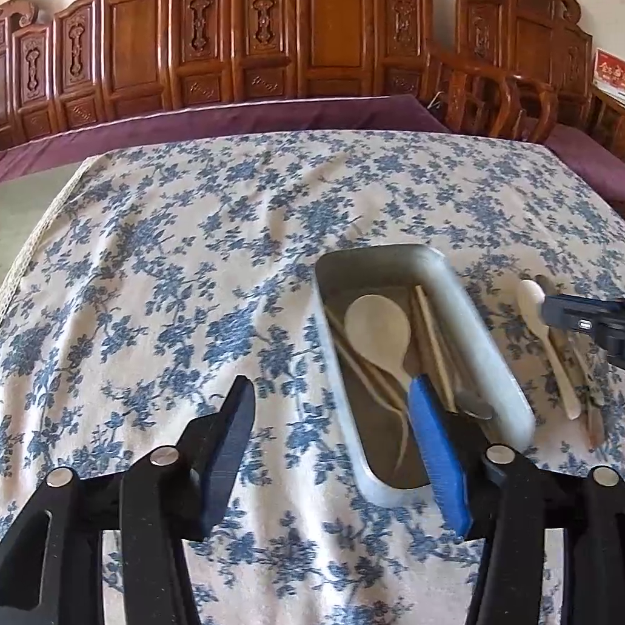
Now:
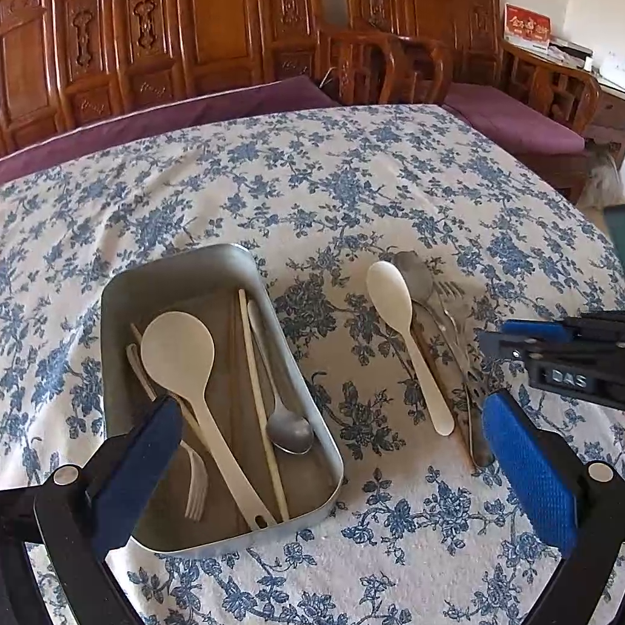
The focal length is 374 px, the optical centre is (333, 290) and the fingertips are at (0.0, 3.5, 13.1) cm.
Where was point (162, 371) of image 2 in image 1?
[365, 345]
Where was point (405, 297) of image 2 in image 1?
[544, 311]
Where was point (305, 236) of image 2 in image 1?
[459, 249]
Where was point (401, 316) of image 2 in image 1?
[541, 325]
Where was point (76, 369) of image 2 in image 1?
[263, 334]
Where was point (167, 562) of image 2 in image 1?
[361, 512]
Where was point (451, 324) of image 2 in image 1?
[574, 337]
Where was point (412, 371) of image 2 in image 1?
[550, 368]
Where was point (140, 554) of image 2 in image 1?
[339, 504]
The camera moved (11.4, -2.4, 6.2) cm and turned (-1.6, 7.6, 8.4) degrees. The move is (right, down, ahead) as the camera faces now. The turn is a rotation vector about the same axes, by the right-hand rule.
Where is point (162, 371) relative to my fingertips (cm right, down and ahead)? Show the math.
Same point in image 1: (365, 345)
Lens distortion: too large to triangulate
Depth by eye ≈ 24.4 cm
Right of the camera ≈ -12.2 cm
Down from the camera ≈ 5.8 cm
Offset = (right, down, depth) − fingertips = (-12.2, 5.8, 24.4) − (0.0, 3.5, 13.1) = (-12.2, 2.3, 11.3) cm
Would closing now pinch that exact spot? no
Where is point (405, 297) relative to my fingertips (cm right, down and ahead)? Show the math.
Same point in image 1: (544, 311)
Lens distortion: too large to triangulate
Depth by eye ≈ 30.7 cm
Right of the camera = (x − centre x) × depth / focal length = (405 − 333) × 30.7 / 374 = 5.9 cm
Down from the camera = (y − centre y) × depth / focal length = (297 − 290) × 30.7 / 374 = 0.6 cm
Offset = (right, down, depth) − fingertips = (5.9, 0.6, 30.7) − (0.0, 3.5, 13.1) = (5.9, -2.9, 17.6) cm
Would closing now pinch that exact spot? no
